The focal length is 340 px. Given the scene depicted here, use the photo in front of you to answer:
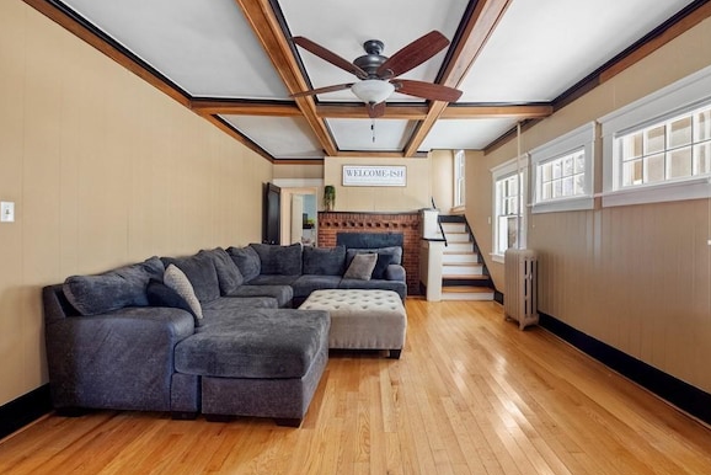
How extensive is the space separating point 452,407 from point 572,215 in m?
2.47

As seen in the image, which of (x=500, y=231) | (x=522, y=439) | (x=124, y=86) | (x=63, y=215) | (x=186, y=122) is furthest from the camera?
(x=500, y=231)

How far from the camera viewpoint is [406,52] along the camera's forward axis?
2.23 meters

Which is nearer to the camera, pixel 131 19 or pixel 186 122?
pixel 131 19

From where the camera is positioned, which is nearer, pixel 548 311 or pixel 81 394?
pixel 81 394

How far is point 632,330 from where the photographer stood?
2.65 meters

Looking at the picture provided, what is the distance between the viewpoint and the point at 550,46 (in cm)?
262

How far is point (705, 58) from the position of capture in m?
2.06

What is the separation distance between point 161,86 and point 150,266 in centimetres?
178

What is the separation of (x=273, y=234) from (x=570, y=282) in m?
5.19

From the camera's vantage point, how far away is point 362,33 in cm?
255

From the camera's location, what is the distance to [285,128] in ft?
16.9

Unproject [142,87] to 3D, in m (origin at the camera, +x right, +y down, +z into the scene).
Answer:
(-1.88, -1.32, 3.12)

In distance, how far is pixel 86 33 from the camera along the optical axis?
252 cm

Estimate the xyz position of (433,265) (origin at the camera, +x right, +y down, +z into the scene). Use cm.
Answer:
(127, 45, 548)

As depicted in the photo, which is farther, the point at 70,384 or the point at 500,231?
the point at 500,231

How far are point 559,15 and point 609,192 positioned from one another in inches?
60.4

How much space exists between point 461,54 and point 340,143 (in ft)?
11.5

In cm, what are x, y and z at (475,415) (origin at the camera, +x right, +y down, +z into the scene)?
(76, 112, 212)

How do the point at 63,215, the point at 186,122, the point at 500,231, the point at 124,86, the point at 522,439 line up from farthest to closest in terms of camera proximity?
the point at 500,231, the point at 186,122, the point at 124,86, the point at 63,215, the point at 522,439

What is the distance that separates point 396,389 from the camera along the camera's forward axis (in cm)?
249

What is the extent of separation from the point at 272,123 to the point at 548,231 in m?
3.91

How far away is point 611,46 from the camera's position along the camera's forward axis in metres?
2.62
